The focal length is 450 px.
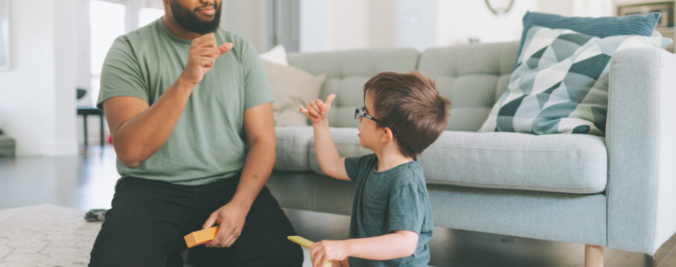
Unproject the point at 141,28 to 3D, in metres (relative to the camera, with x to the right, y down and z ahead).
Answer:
(-0.56, -0.30, 1.29)

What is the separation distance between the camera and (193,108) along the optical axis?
123cm

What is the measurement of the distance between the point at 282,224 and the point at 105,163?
3.46 metres

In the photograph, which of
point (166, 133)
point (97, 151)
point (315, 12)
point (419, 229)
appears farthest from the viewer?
point (97, 151)

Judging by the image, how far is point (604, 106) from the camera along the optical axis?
1320 millimetres

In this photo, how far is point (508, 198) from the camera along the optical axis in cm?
126

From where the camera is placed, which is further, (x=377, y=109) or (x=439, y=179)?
(x=439, y=179)

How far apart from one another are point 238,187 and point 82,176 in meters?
2.61

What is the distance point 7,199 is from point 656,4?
7.03 m

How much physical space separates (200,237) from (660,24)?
21.8ft

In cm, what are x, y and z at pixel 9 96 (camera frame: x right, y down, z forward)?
(-373, -42, 509)

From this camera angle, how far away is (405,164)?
94 centimetres

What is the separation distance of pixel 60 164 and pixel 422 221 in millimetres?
4048

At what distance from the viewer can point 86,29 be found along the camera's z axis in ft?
21.4

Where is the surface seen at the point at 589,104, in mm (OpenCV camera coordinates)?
(750, -87, 1340)

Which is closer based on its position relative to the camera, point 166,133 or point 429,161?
point 166,133

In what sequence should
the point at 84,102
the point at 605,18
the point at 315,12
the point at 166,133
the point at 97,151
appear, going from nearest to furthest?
1. the point at 166,133
2. the point at 605,18
3. the point at 315,12
4. the point at 97,151
5. the point at 84,102

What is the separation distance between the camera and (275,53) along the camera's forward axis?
239 cm

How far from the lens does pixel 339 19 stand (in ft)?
13.3

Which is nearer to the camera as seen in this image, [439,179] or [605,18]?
[439,179]

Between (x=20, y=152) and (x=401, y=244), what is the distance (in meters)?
5.50

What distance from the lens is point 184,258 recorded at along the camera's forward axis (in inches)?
55.3

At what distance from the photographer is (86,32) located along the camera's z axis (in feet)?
21.4
